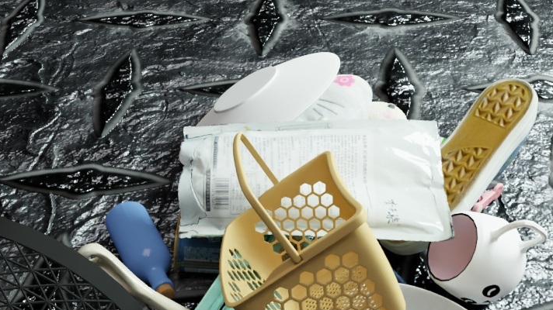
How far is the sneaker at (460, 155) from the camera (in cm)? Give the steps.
Edge pixels: (529, 82), (398, 254)
Actual size across the view ≈ 23.8 cm
Size in the image = √((529 − 398)² + (254 − 82)²) = 216 px
Focal length ≈ 710 px
Distance = focal length × actual size / size in the image = 710 × 23.8 / 216 = 78.2 cm
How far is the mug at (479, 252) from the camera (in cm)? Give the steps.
Edge pixels: (525, 219), (472, 304)
Actual size across the view ≈ 9.7 cm
Size in the image = √((525 − 472)² + (304 − 219)²) = 100 px
Distance = focal length × actual size / size in the image = 710 × 9.7 / 100 = 68.9 cm
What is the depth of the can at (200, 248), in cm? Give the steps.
Edge pixels: (178, 216), (178, 272)
Actual size across the view ≈ 6.1 cm
Size in the image = 272 − 216 = 56 px
Distance = focal length × actual size / size in the image = 710 × 6.1 / 56 = 77.3 cm
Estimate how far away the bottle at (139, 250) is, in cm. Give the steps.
Edge pixels: (118, 203), (169, 298)
Actual size across the view ≈ 11.4 cm
Size in the image = √((169 − 118)² + (298 − 203)²) = 108 px
Distance = focal length × actual size / size in the image = 710 × 11.4 / 108 = 74.9 cm
